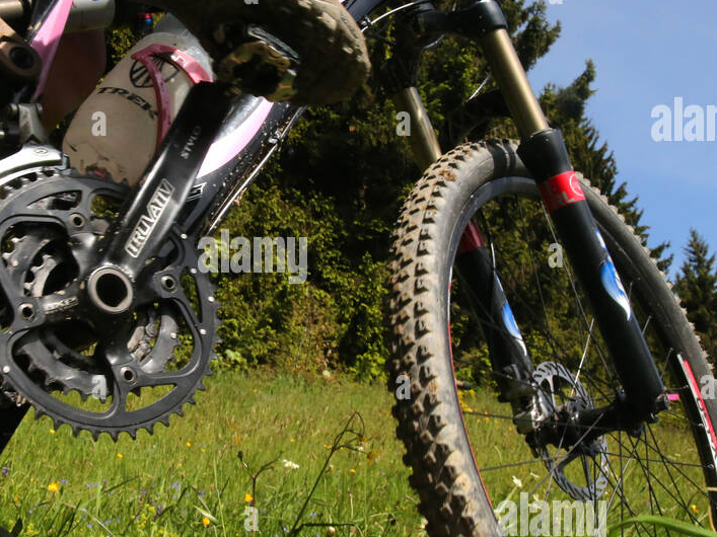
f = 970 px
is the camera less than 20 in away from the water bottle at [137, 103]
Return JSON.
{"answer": false}
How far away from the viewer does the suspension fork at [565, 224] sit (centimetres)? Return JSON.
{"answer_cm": 98.1}
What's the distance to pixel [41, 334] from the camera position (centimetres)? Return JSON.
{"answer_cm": 66.2}
